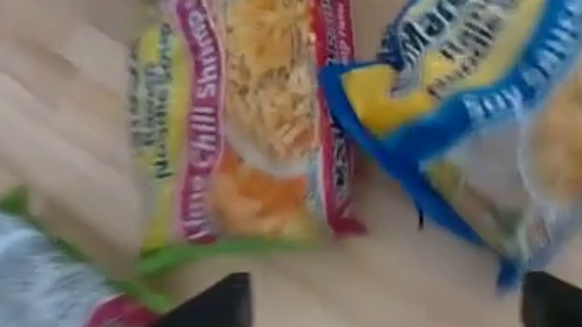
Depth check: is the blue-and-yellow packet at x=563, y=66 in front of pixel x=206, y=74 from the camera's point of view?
Yes.
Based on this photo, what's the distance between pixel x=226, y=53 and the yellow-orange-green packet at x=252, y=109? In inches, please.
1.1 inches.
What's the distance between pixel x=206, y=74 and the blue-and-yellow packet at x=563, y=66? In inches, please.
5.4 inches.
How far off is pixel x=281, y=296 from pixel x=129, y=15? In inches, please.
6.8 inches.
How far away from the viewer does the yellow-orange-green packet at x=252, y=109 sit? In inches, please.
8.5 inches.
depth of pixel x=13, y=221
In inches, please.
10.4 inches.
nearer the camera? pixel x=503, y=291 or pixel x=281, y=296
Pixel x=503, y=291.
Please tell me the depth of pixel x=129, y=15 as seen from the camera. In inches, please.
11.9 inches.
